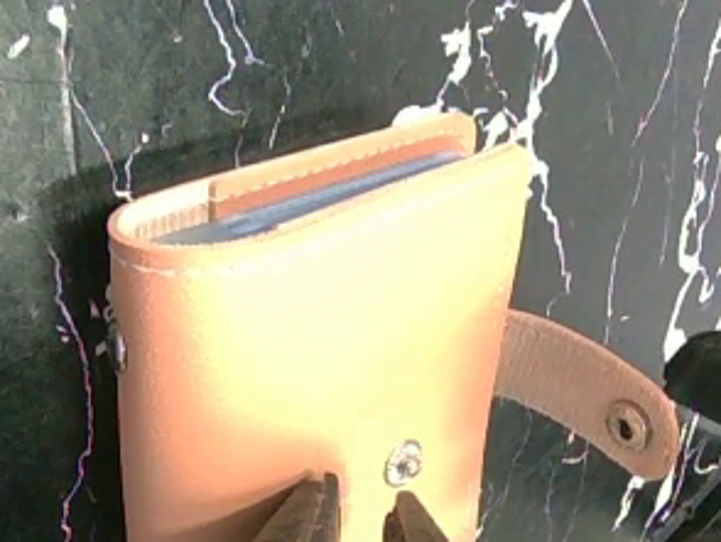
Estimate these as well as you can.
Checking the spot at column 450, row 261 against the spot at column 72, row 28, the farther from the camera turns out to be the spot at column 450, row 261.
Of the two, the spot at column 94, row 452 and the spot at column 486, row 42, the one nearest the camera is the spot at column 94, row 452.
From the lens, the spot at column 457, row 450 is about 171 mm away.
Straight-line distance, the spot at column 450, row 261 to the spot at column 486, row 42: 44 mm.
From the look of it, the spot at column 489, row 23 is 167 mm from the camera.
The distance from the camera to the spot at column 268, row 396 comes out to 125 mm.
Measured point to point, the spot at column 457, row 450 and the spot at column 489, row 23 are 74 mm apart.
